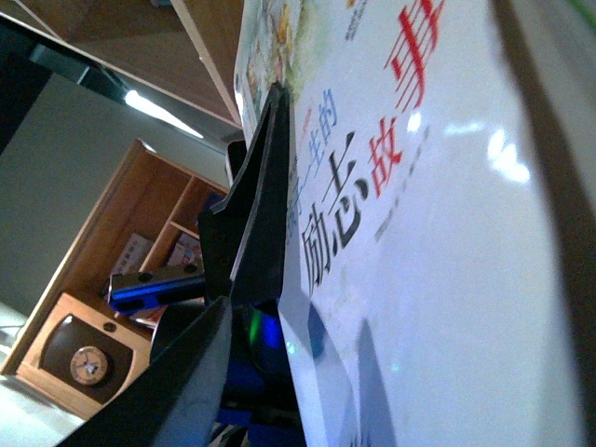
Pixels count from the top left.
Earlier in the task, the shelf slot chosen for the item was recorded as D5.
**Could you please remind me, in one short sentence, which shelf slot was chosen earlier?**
The shelf slot chosen earlier was D5.

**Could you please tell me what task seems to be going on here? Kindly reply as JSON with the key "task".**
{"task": "handling a book or booklet near wooden shelves, perhaps to move it or put it away"}

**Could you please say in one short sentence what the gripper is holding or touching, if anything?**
The black gripper appears to be holding or touching a white printed cover with Chinese characters on it.

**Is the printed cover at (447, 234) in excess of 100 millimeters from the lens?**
no

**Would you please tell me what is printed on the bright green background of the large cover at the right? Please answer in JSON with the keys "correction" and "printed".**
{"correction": "the cover's background is mostly white, not bright green", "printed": "Chinese characters in red, black and blue, with part of a colourful picture"}

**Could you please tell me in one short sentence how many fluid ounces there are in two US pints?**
Two US pints equal 32 US fluid ounces.

